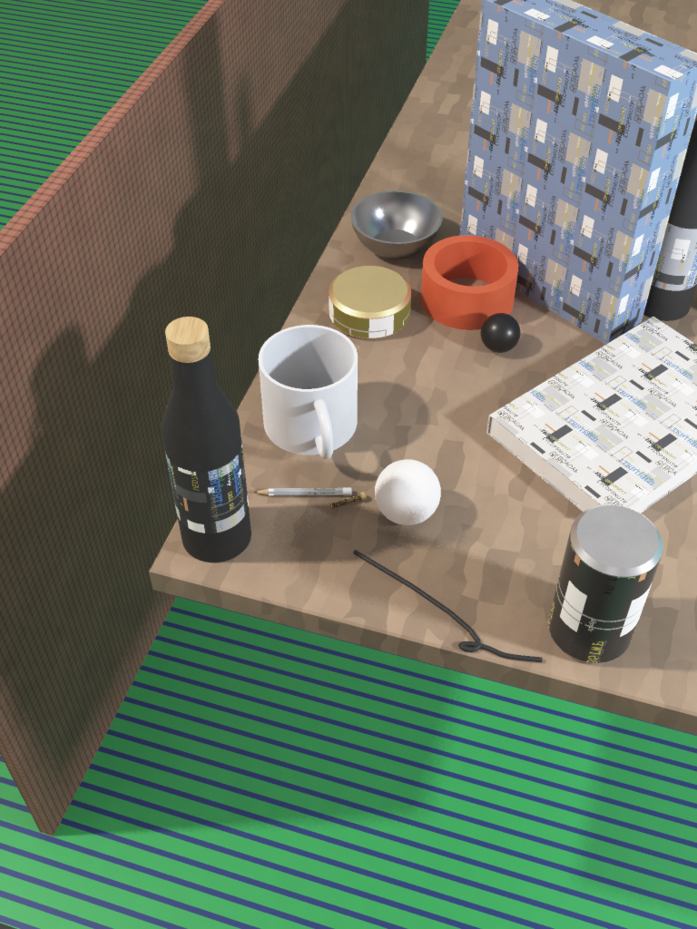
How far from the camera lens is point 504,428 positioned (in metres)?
0.978

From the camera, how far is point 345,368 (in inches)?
39.21

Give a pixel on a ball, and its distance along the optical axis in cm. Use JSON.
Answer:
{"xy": [500, 332], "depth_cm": 104.9}

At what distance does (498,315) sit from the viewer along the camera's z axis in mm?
1057

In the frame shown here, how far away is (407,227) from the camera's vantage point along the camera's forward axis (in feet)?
3.973

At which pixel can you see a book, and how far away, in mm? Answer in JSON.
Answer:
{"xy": [612, 421], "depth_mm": 977}

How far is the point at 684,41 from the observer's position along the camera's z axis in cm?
153.0

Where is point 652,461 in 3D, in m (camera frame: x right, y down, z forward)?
(0.270, -0.003, 0.944)

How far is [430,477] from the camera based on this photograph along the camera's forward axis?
2.943ft

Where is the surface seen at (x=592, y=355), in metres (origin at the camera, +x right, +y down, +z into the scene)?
(0.238, -0.107, 1.038)

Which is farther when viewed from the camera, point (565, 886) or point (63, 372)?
point (565, 886)

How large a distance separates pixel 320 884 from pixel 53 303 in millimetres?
823

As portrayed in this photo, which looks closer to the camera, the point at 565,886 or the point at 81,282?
the point at 81,282

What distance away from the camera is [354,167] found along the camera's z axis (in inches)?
85.66

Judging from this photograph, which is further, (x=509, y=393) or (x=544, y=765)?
(x=544, y=765)

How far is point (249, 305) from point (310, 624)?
0.952 m

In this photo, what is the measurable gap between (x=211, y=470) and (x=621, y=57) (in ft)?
1.612

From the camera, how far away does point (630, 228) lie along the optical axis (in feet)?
3.226

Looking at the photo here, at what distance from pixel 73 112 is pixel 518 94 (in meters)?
2.012
